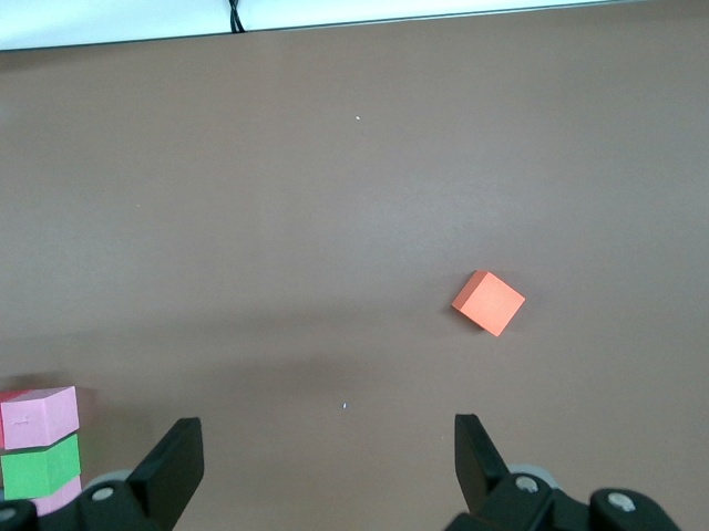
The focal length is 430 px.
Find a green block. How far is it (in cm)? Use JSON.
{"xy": [36, 472], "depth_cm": 55.3}
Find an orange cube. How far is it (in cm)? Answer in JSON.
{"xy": [485, 301], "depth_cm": 54.3}
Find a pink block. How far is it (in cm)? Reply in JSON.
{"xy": [42, 415], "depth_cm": 55.8}
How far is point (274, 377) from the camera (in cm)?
61.1
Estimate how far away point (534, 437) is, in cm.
60.4
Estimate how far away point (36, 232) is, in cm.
61.6
